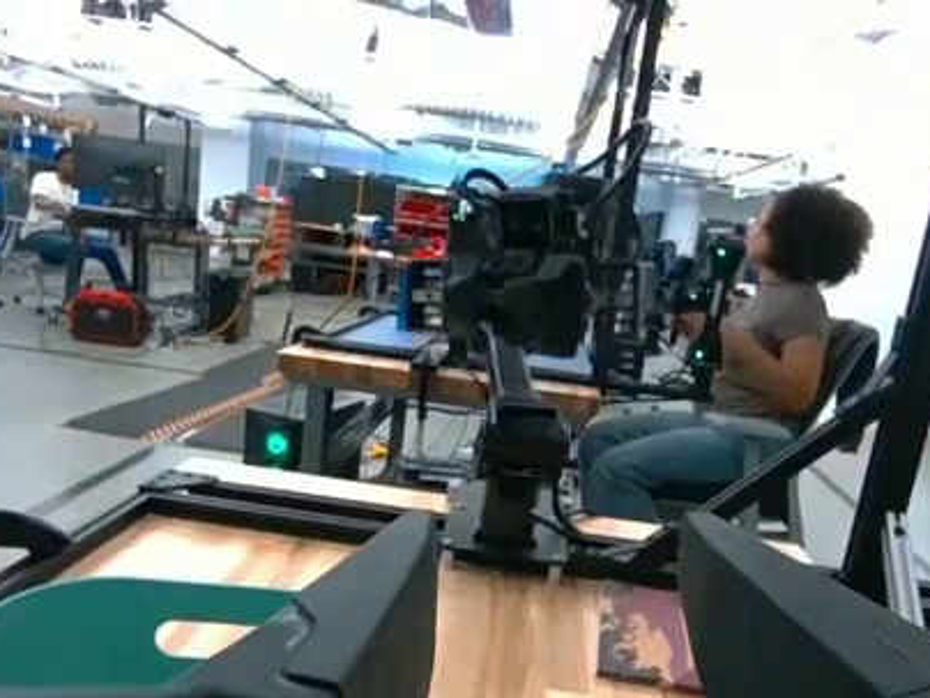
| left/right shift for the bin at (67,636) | Left 24.9 centimetres. |
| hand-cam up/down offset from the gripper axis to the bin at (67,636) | Down 19.0 centimetres. |
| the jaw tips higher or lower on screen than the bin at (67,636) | Higher. |
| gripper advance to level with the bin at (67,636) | 23.7 centimetres. |
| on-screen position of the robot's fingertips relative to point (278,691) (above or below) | Above. |
